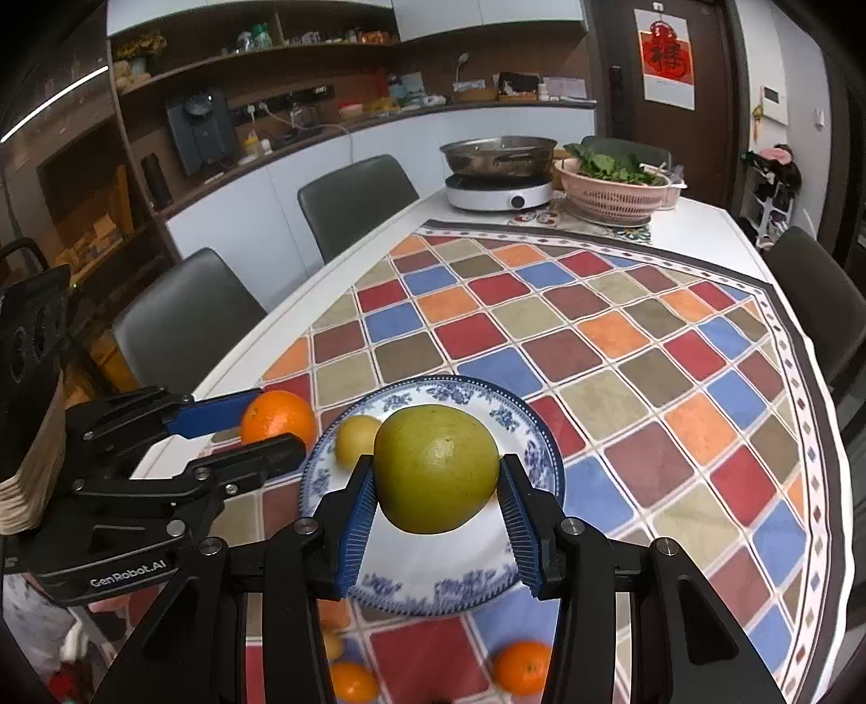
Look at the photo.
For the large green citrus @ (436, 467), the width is 43 millimeters.
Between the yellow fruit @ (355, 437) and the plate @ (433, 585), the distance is 128 millimeters.
